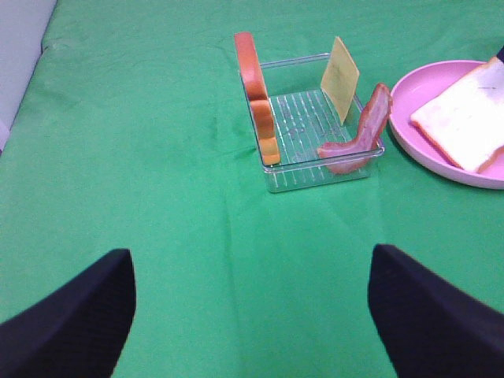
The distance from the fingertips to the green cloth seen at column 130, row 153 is 420 mm.
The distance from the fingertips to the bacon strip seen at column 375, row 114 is 347 mm.
